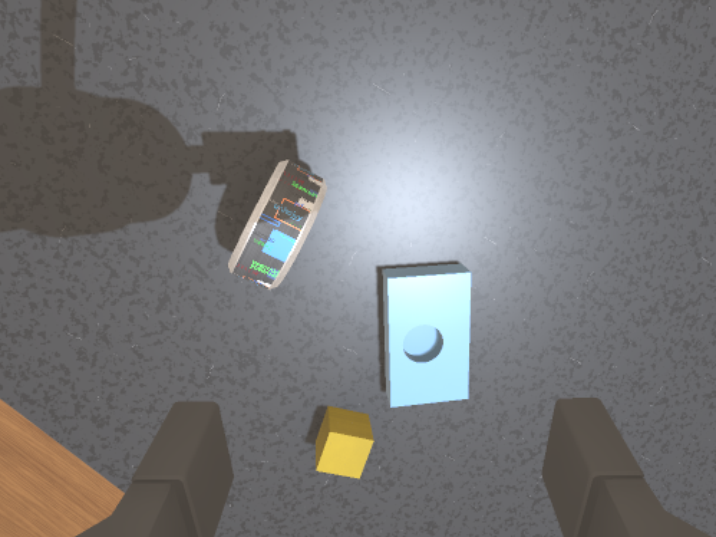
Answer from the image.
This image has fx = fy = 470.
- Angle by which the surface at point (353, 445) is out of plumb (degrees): 89
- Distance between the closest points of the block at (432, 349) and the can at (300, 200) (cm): 7
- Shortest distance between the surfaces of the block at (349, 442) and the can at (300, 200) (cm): 13
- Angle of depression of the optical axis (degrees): 73
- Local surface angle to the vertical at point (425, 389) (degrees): 90
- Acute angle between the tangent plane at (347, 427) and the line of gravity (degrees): 0
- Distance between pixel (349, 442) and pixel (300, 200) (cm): 21
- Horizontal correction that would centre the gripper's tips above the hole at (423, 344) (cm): 12
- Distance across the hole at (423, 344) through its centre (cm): 3
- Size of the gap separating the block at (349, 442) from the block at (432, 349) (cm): 3
